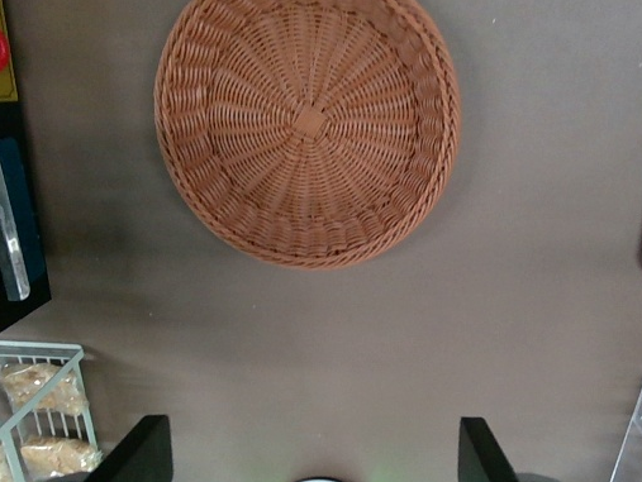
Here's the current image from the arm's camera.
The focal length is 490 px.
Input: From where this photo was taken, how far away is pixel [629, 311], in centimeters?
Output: 55.4
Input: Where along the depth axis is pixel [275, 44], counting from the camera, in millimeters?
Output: 495
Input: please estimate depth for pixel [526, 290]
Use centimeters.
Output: 56.2
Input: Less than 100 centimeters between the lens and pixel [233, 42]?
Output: yes
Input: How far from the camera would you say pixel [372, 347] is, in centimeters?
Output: 61.5
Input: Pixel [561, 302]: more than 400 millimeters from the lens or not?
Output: yes
